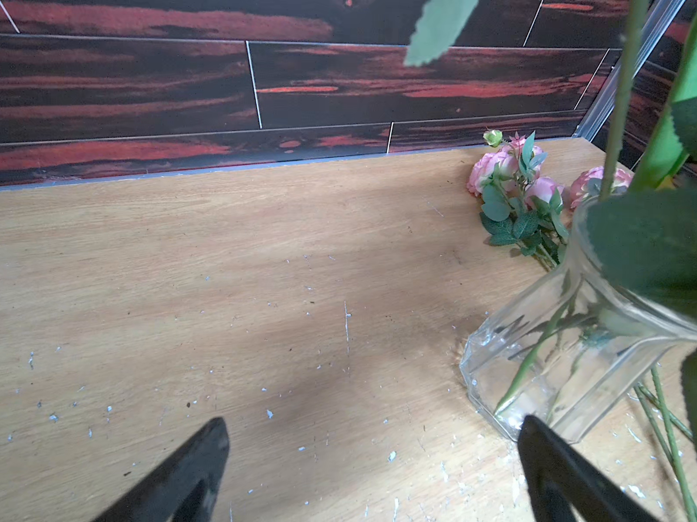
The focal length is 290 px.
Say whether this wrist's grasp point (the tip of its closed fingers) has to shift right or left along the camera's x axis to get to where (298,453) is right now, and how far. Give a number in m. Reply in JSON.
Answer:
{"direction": "left", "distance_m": 0.045}

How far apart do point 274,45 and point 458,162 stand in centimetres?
34.0

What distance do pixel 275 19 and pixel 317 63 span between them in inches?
2.69

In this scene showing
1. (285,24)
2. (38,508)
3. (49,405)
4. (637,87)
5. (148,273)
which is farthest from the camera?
(637,87)

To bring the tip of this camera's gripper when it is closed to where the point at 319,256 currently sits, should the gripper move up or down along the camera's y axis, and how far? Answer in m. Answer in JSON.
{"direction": "up", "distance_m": 0.056}

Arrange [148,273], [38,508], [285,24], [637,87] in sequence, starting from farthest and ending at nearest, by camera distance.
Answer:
[637,87], [285,24], [148,273], [38,508]

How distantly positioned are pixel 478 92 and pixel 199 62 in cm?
45.1

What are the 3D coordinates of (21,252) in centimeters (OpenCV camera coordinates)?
(-35.6, -0.9, 34.3)

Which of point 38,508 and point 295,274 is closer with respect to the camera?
point 38,508

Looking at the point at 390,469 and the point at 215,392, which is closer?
the point at 390,469

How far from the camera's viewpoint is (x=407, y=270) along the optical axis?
35.7 cm

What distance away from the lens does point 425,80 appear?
479mm

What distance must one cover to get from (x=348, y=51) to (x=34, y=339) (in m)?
0.468

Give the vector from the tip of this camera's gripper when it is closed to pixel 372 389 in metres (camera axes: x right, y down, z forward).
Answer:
(0.017, 0.059, 0.171)

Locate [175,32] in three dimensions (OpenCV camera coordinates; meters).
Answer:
(-0.201, -0.250, 0.357)

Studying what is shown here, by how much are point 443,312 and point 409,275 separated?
0.059 metres

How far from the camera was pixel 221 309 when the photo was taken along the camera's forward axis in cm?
30.9

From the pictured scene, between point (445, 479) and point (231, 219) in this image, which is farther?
point (231, 219)

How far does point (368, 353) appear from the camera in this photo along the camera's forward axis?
287 mm

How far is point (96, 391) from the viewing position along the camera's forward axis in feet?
0.836

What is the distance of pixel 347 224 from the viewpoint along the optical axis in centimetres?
40.3

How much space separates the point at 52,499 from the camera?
210 mm

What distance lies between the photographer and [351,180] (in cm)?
46.6

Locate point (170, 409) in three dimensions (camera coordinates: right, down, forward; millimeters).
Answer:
(-146, 114, 248)

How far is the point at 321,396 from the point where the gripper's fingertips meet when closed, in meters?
0.179

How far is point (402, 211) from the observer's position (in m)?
0.428

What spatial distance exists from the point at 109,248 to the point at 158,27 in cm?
24.3
